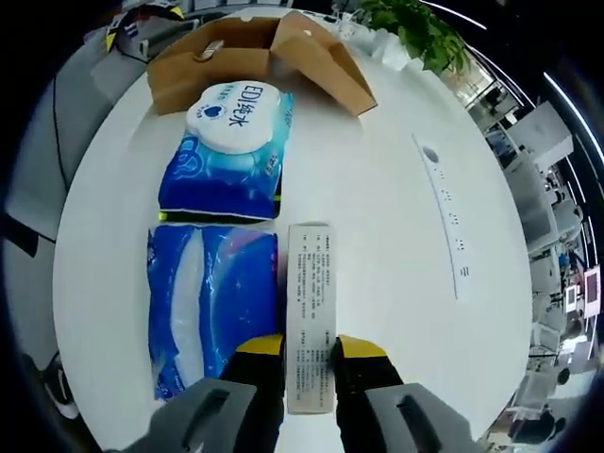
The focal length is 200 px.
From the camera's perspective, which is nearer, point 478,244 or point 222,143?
point 222,143

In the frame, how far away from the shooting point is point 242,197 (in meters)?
0.13

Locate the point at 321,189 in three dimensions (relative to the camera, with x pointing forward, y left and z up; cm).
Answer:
(20.3, -1.0, 5.7)

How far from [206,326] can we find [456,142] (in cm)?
59.4

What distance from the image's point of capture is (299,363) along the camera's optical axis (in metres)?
0.09

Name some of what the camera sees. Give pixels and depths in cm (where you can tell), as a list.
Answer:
- narrow white printed pack [310, 283]: 11.2 cm
- blue soft pack [212, 302]: 9.4 cm
- shoe box [255, 52]
- white lid [231, 146]: 11.4 cm
- socket strip [444, 212]: 25.6 cm

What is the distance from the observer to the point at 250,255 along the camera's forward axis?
0.377 feet

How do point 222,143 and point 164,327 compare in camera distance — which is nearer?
point 164,327

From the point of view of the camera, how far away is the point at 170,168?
110mm

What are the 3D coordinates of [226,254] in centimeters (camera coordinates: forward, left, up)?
(10.6, 4.8, -0.6)

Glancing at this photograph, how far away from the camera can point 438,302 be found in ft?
0.69

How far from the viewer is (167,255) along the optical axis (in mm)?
95

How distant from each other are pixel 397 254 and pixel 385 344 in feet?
0.33

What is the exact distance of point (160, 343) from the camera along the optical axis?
75 millimetres

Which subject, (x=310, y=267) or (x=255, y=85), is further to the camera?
(x=255, y=85)

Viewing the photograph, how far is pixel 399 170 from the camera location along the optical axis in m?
0.25

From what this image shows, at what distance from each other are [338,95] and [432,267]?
0.826ft

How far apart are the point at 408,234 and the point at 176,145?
0.29 meters
